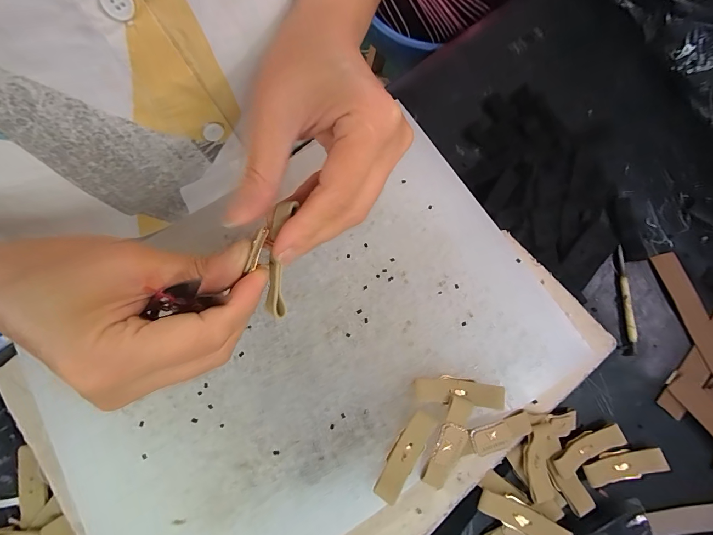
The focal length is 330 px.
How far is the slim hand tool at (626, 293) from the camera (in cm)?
28.7
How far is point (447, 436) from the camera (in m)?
0.215
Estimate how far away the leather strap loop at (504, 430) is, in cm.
22.1
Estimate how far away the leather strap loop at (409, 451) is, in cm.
22.1
